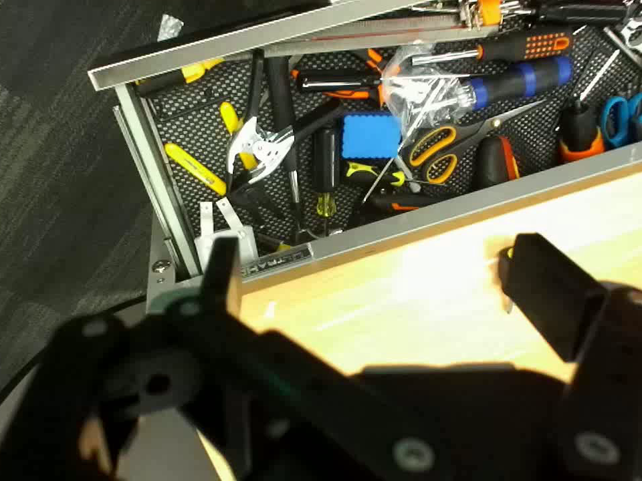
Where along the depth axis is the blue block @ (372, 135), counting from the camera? 22in
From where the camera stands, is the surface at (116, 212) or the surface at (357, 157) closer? The surface at (357, 157)
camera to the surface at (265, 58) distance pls 20in
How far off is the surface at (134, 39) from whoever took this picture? 41in
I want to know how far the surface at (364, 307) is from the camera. 21in
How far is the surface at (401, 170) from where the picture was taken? 24in
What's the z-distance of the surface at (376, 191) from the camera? 25in
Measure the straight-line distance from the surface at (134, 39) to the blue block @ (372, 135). 29in
